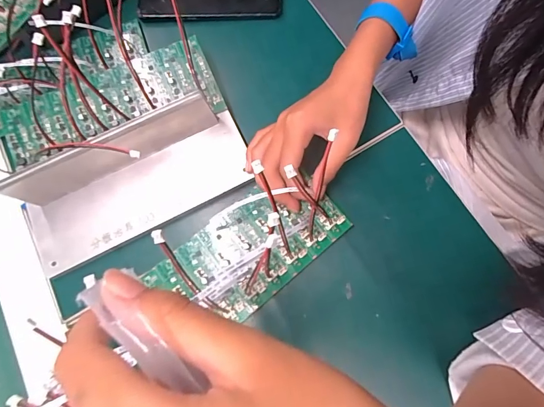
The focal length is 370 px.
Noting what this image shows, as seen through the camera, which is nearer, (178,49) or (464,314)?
(464,314)

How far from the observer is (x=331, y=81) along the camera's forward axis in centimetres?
32.1

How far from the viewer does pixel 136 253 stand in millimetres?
363

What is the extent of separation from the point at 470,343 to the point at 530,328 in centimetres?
7.3

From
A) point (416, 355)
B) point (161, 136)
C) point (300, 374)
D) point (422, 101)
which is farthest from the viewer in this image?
point (422, 101)

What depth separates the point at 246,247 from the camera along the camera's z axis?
1.103ft

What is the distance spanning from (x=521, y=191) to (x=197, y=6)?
0.392m

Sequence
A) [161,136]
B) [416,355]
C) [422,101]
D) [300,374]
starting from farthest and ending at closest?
1. [422,101]
2. [161,136]
3. [416,355]
4. [300,374]

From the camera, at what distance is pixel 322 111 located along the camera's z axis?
0.296m

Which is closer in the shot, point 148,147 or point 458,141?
point 148,147

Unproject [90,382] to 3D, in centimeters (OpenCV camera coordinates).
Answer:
(-5.1, 5.0, 12.0)

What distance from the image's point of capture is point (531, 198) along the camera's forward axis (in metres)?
0.357

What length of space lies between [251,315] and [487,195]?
0.275 meters

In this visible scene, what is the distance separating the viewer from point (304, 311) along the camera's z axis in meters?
0.322

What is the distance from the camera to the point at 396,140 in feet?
1.131

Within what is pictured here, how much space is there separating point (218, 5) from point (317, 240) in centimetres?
27.2

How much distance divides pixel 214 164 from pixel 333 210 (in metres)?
0.120

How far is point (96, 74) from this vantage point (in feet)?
1.206

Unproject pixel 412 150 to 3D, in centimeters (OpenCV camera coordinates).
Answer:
(13.4, -5.0, 34.1)

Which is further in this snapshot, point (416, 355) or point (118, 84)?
point (118, 84)

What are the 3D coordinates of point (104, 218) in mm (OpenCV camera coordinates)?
(-147, 11, 352)

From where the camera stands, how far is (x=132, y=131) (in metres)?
0.313

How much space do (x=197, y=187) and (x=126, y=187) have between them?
65mm
